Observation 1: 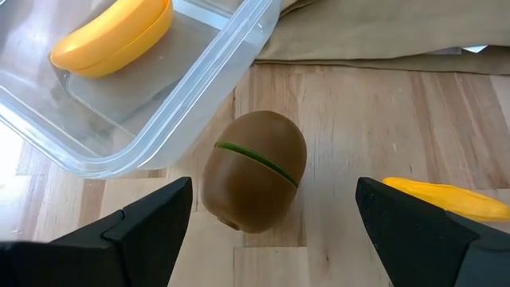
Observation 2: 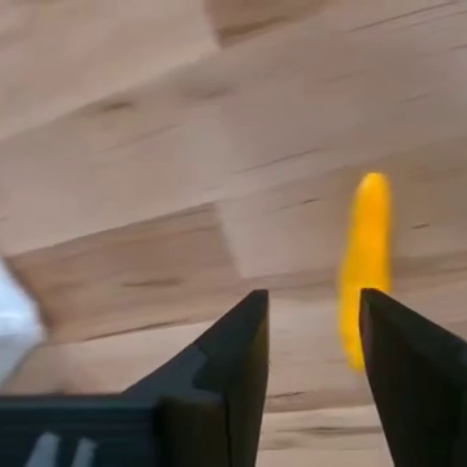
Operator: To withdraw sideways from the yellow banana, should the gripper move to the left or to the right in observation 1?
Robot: Right.
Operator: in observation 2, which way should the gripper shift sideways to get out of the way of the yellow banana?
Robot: Left.
